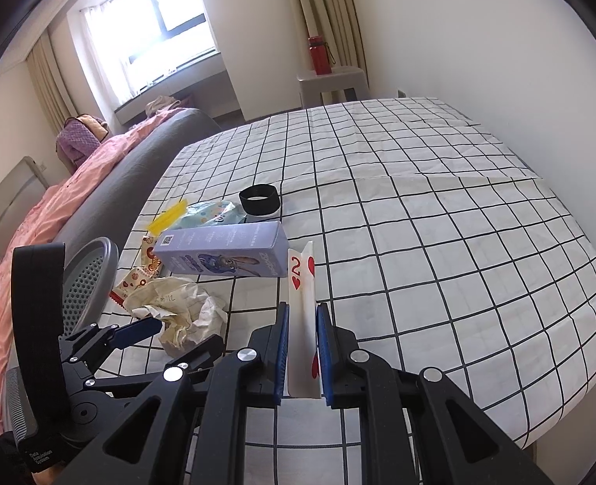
Prompt: Find the bed. Give the pixel, then the depth in centimetres.
Response: (439,242), 20.3 centimeters

Prompt: Depth to pixel (223,89), please.
Response: I'd say 197.1 centimeters.

Prompt: Of the playing card at (301,300) and pixel (235,112), which is a longer way from the camera?
Response: It's pixel (235,112).

